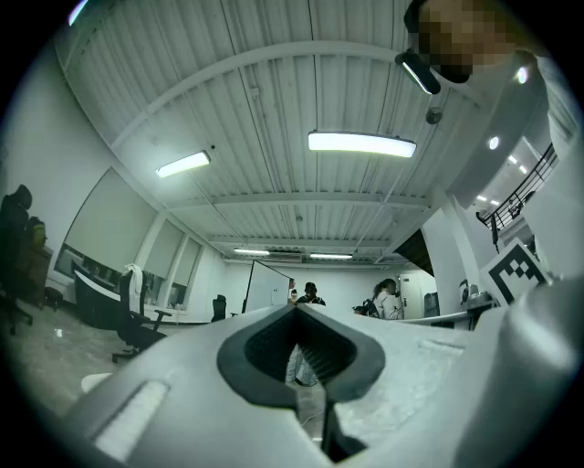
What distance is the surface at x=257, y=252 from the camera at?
3.87 m
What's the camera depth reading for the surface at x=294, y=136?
1.42 m
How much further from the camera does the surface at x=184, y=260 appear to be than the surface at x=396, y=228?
0.48 m
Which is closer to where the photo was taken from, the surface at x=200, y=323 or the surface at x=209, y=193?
the surface at x=209, y=193
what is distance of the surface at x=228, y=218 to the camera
3.06 m
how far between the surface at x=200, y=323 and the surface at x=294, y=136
5.26 m
